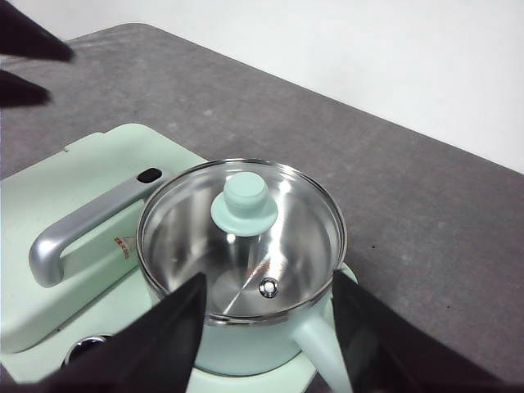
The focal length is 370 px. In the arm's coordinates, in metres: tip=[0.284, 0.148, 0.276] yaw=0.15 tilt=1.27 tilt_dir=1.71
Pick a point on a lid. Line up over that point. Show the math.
Lid: at (245, 205)
Going straight down, the gripper lands: below the image
Gap right in the image ≈ -0.014 m
Gap up in the image ≈ 0.114 m
Image right, in the arm's axes = (cos(yaw), sin(yaw)) = (cos(0.15), sin(0.15)) = (0.989, 0.149)
Image up, in the arm's axes = (-sin(yaw), cos(yaw)) = (-0.149, 0.989)
Move = gap right · image right + gap up · image up = -0.014 · (0.989, 0.149) + 0.114 · (-0.149, 0.989) = (-0.031, 0.111) m
Goal = tip + move = (0.284, 0.148) + (-0.031, 0.111) = (0.253, 0.259) m
Length of the move = √((-0.031)² + 0.111²) = 0.115 m
Lined up already (within 0.02 m)? 0.115 ≥ 0.02, so no
